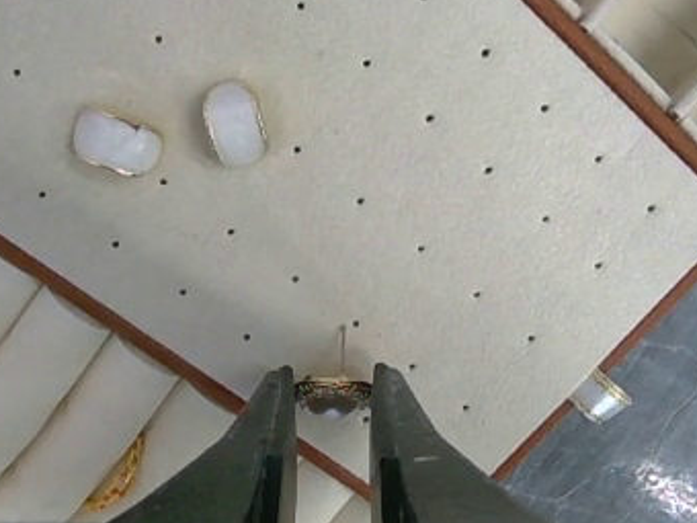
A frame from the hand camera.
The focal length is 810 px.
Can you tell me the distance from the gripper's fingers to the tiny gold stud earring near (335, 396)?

approx. 0.2 cm

